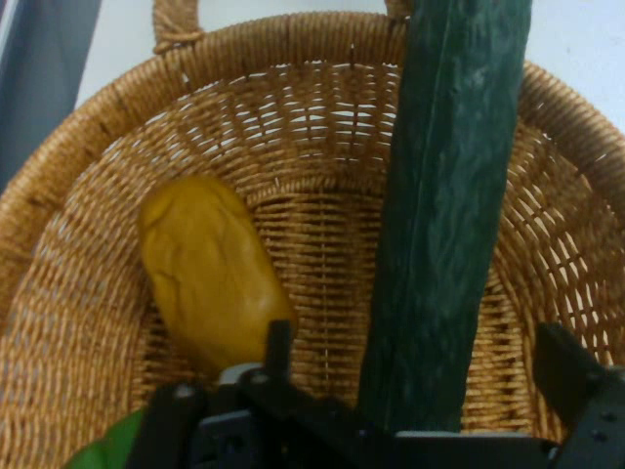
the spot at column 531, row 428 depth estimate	0.243 metres.
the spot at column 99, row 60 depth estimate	0.361 metres.
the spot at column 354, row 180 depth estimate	0.281 metres.
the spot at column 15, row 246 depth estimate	0.241 metres.
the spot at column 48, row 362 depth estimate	0.254 metres.
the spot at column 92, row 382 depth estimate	0.264 metres.
